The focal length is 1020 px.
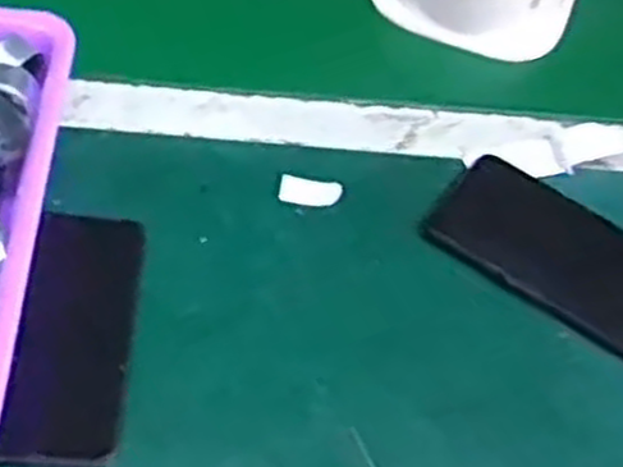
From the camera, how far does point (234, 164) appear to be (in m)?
0.619

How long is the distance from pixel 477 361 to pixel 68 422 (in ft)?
0.707

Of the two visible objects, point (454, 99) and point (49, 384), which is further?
point (454, 99)

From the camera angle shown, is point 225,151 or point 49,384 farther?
point 225,151

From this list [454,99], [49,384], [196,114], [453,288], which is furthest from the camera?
[454,99]

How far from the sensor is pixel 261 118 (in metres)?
0.652

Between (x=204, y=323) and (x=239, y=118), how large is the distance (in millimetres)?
160

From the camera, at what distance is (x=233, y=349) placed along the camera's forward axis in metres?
0.541

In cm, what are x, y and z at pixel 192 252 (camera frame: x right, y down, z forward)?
(-6.7, 1.1, 57.3)

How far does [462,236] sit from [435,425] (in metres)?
0.124

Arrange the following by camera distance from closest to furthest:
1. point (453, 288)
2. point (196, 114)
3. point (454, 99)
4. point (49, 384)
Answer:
1. point (49, 384)
2. point (453, 288)
3. point (196, 114)
4. point (454, 99)

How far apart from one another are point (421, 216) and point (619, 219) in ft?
0.378

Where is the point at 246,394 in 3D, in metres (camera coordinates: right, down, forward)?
(-0.034, 0.084, 0.529)

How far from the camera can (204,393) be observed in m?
0.526

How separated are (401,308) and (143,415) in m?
0.152

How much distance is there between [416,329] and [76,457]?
0.192 m

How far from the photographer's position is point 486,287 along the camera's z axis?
22.77 inches

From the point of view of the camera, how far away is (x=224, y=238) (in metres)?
0.581

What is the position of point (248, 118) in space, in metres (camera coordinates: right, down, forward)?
(-0.040, -0.073, 0.649)

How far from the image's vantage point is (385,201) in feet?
1.999

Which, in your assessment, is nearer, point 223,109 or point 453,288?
point 453,288

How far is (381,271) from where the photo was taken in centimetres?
57.8

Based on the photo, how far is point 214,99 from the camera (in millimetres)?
650
